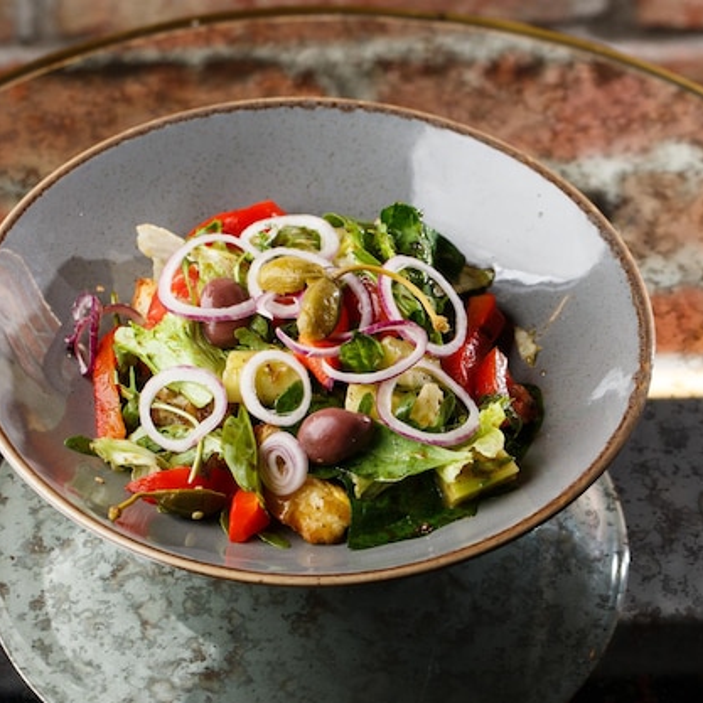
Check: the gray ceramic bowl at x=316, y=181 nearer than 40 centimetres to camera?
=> No
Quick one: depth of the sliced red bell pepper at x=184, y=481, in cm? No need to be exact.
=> 67 centimetres
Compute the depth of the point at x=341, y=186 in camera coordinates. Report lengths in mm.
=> 780 millimetres
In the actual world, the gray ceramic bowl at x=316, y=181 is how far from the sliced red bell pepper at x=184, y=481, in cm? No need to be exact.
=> 16 centimetres
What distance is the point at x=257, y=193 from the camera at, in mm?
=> 778 millimetres
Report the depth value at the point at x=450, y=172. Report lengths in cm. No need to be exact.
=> 77 centimetres
